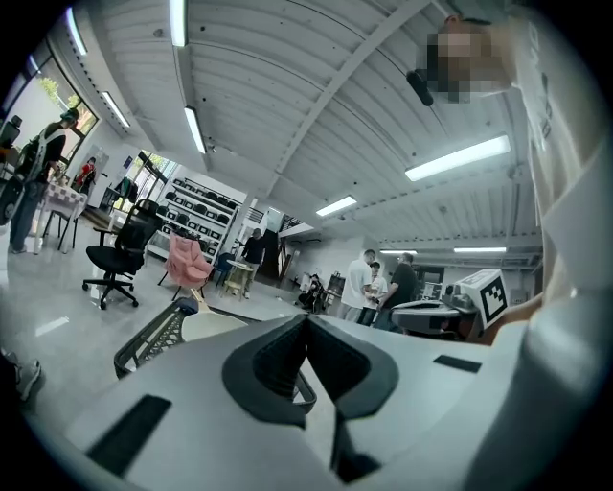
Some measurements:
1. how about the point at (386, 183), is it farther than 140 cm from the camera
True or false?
true
